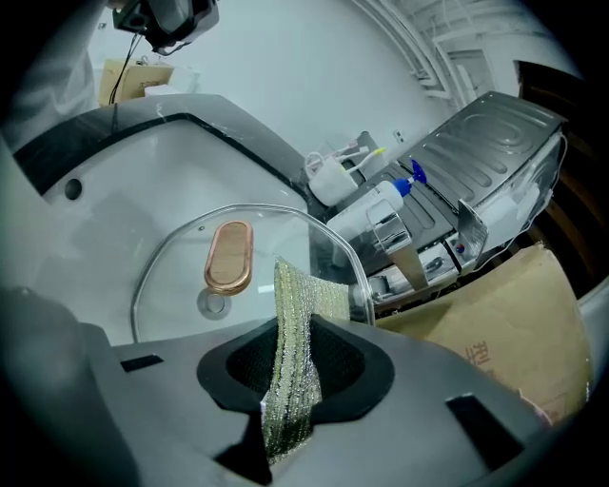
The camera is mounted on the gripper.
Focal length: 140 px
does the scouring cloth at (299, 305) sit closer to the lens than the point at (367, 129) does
yep

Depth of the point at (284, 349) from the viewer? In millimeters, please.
89 mm from the camera.

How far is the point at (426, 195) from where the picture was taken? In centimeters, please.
43.7 cm from the camera.

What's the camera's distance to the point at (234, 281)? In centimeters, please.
About 9.3 cm.

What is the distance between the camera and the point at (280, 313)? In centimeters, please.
Its depth is about 9.9 cm.

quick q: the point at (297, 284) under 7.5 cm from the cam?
nope

